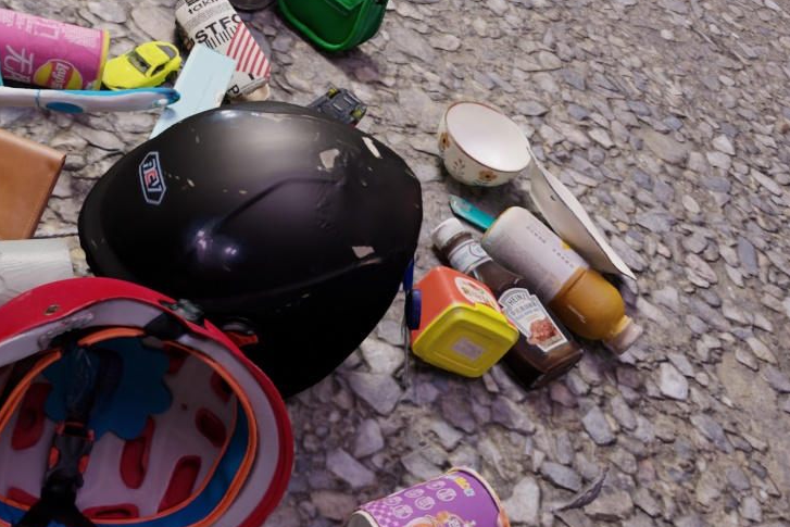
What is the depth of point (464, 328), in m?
0.922
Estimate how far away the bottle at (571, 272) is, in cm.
106.9
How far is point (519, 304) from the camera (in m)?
1.012
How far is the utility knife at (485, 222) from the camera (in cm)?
113.6
